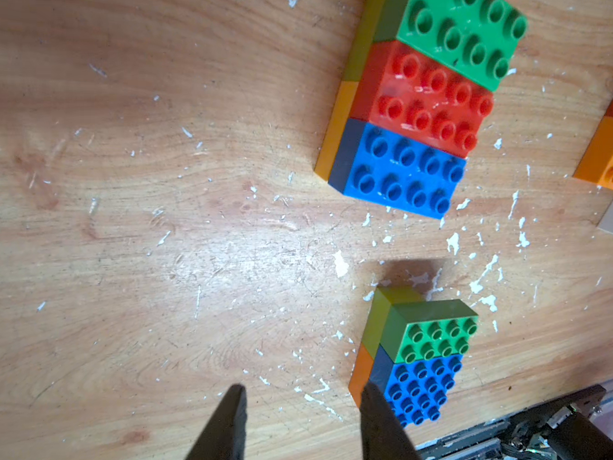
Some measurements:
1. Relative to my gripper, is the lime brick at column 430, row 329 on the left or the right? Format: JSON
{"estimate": "right"}
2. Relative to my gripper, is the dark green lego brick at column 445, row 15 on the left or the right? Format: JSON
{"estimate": "right"}
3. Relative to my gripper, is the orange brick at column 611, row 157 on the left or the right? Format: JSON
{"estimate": "right"}
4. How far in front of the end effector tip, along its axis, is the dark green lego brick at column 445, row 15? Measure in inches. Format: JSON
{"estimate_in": 3.5}
